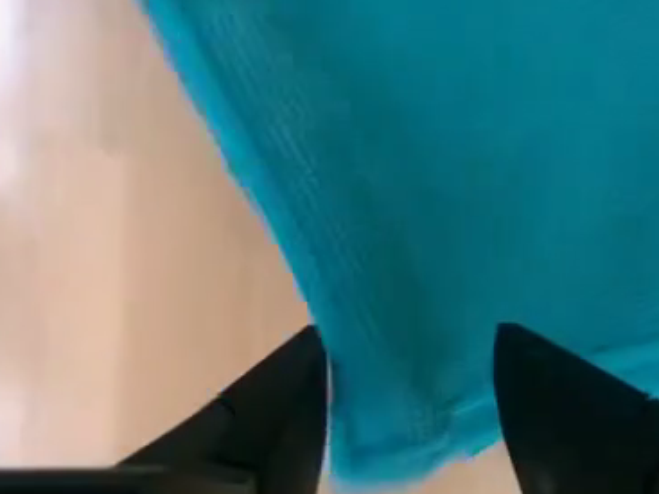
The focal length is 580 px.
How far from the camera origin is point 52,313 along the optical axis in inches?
8.60

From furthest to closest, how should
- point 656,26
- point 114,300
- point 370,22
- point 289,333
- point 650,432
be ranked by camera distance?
point 114,300 → point 289,333 → point 370,22 → point 656,26 → point 650,432

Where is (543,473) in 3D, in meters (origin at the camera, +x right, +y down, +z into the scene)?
(0.031, 0.033, 0.082)

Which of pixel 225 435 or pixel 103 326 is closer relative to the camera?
pixel 225 435

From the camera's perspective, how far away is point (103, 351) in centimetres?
20.9

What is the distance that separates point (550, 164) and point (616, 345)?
0.043m

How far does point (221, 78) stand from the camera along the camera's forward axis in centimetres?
13.4

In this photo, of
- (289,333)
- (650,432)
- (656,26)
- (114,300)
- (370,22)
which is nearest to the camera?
(650,432)

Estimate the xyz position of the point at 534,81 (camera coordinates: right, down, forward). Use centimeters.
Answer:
(4.5, -3.6, 12.5)

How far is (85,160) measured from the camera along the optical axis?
19.8 centimetres

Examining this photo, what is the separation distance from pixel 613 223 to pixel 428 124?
46 millimetres

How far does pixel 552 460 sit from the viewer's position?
79mm

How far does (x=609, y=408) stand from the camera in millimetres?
70

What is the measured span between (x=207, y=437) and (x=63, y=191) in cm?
16.6

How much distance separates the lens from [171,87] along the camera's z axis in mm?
177

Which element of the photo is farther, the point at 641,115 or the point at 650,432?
the point at 641,115

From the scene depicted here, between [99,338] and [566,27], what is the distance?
17.7 cm

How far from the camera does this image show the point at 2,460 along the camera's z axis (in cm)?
24.9

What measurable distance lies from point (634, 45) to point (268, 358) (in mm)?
97

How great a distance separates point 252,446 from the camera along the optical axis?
0.063 metres

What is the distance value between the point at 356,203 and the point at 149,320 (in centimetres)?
9.7

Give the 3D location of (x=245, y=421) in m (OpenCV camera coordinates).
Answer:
(-0.010, 0.021, 0.068)

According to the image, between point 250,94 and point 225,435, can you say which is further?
point 250,94
